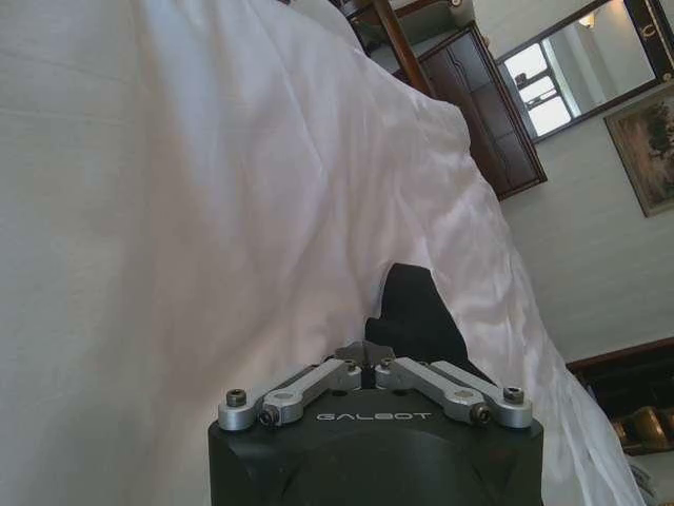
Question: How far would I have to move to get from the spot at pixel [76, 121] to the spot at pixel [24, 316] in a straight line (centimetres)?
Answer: ~5.4 cm.

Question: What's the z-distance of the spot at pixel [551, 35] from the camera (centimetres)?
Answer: ~285.5 cm.

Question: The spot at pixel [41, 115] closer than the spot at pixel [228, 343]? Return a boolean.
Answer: True

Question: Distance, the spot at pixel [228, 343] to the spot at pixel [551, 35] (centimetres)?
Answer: ~346.2 cm.

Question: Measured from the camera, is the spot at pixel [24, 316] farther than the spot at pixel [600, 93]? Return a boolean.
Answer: False

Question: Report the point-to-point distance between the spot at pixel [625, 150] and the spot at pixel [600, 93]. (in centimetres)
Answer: ~43.7 cm.

